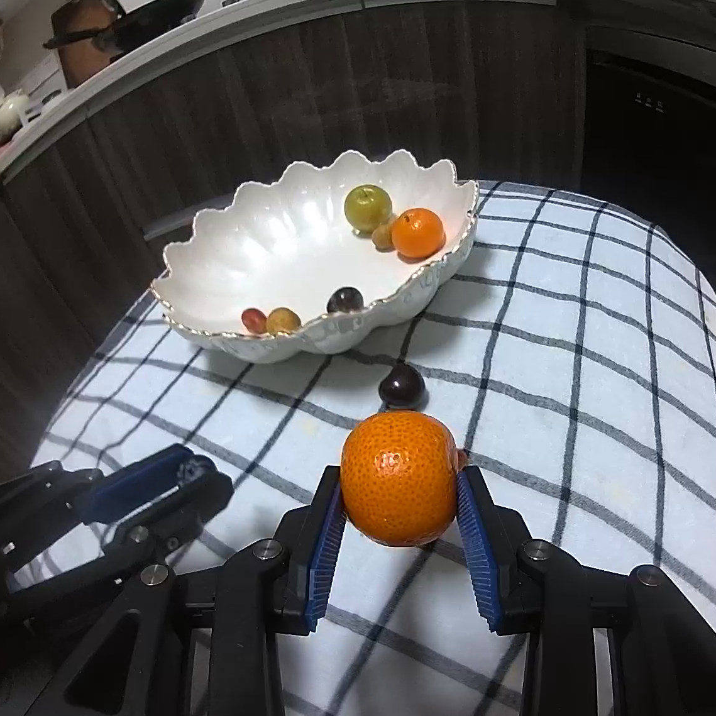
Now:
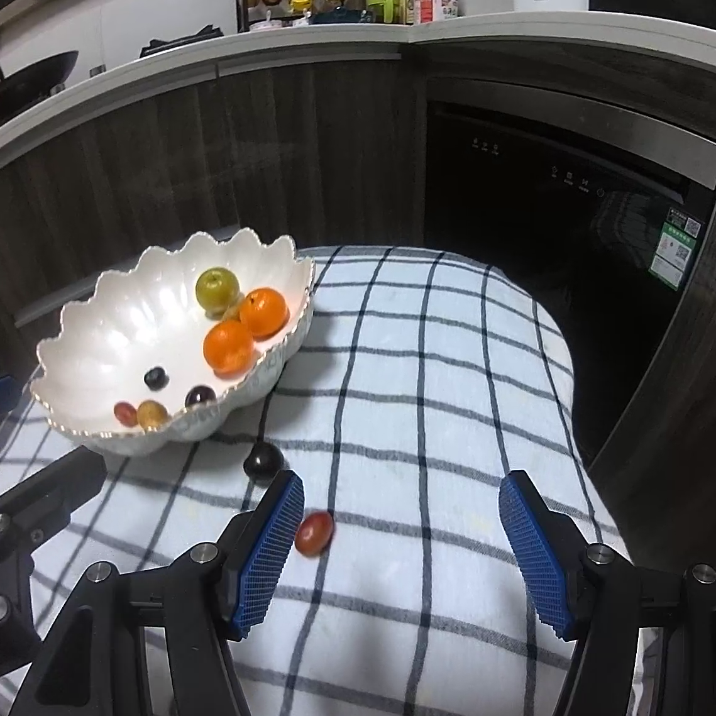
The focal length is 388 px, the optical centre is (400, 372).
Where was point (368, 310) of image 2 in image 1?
[528, 248]
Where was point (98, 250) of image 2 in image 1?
[238, 169]
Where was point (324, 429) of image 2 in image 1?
[472, 362]
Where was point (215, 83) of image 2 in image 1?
[362, 14]
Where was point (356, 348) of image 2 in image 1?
[514, 284]
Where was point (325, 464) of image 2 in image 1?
[468, 398]
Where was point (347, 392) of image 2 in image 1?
[501, 327]
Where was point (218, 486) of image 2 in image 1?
[345, 406]
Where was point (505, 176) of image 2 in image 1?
[669, 137]
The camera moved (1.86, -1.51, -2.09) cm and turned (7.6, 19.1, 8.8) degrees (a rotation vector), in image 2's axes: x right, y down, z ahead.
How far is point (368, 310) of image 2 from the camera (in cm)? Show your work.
Same point in image 1: (528, 248)
Lens distortion: too large to triangulate
Depth ≈ 38.6 cm
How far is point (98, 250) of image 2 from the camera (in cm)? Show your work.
Same point in image 1: (238, 169)
Lens distortion: too large to triangulate
Depth ≈ 56.8 cm
